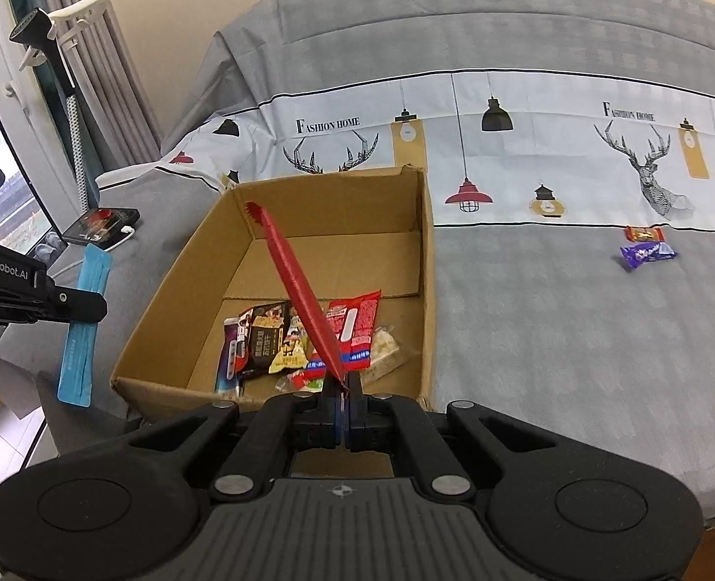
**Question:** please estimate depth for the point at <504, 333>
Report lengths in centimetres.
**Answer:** 39.6 centimetres

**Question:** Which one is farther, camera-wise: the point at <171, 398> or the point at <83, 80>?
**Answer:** The point at <83, 80>

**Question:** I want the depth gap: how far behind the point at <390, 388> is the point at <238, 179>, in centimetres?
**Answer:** 28.4 centimetres

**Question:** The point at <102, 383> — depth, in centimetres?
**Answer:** 32.8 centimetres

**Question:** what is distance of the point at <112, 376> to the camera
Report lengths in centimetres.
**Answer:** 27.6 centimetres

